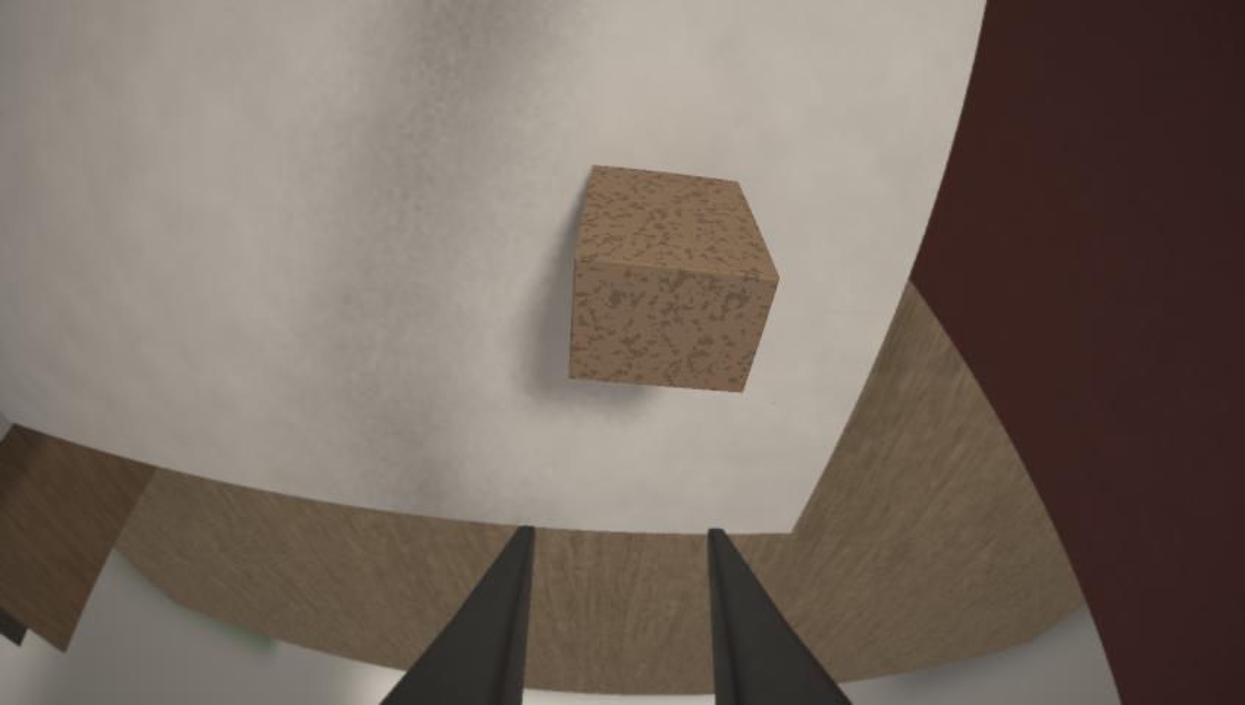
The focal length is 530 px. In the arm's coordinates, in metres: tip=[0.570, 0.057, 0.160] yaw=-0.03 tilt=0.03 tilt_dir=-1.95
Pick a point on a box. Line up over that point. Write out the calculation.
Box: pixel (668, 282)
Going straight down, the gripper lands at: (627, 289)
Offset right in the picture: about 0.014 m
Offset up in the picture: about 0.003 m
Picture right, in the arm's axes = (cos(yaw), sin(yaw)) = (cos(-0.03), sin(-0.03)) = (1.000, -0.030)
Picture up, in the arm's axes = (-sin(yaw), cos(yaw)) = (0.030, 1.000)
Move = offset right * picture right + offset up * picture up = 0.014 * (1.000, -0.030) + 0.003 * (0.030, 1.000) = (0.014, 0.003) m
New position = tip + move = (0.570, 0.057) + (0.014, 0.003) = (0.584, 0.060) m
Length of the move = sqrt(0.014^2 + 0.003^2) = 0.014 m
Lined up before moving (within 0.02 m)? 0.014 < 0.02, so yes
